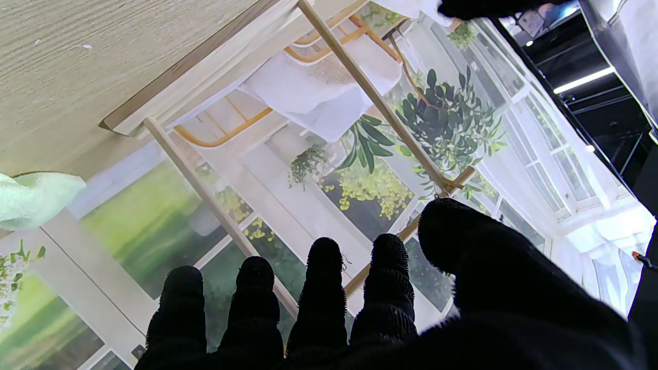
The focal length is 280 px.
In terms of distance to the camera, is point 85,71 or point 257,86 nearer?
point 85,71

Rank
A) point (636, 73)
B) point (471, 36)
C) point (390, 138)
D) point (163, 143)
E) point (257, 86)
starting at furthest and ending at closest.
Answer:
point (636, 73)
point (471, 36)
point (390, 138)
point (257, 86)
point (163, 143)

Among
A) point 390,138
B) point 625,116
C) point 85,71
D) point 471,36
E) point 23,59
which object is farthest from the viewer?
point 625,116

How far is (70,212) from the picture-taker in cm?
44.3

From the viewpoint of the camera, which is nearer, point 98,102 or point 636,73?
point 98,102

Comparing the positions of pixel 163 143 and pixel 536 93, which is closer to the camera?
pixel 163 143

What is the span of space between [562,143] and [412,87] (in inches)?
20.13

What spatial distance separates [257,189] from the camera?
531 mm

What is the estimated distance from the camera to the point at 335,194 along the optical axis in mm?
580

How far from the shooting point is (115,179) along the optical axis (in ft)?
1.547

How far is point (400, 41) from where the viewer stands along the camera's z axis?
0.695 meters

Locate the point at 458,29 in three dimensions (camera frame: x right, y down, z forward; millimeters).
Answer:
(376, -422, 747)

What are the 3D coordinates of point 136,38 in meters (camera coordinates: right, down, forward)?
(-0.172, -0.140, 0.263)

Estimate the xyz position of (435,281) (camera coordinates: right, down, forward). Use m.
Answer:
(0.247, 0.201, 0.593)

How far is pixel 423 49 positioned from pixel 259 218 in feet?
1.931

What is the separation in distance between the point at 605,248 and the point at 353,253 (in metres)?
0.843

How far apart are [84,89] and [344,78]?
511 millimetres

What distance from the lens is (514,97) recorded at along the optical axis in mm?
776

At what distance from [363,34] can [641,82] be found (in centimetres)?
127.6

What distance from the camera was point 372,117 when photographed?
26.24 inches

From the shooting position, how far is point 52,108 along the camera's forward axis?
0.848 ft

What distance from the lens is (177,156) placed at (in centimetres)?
37.1

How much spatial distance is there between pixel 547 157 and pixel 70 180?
109.4cm
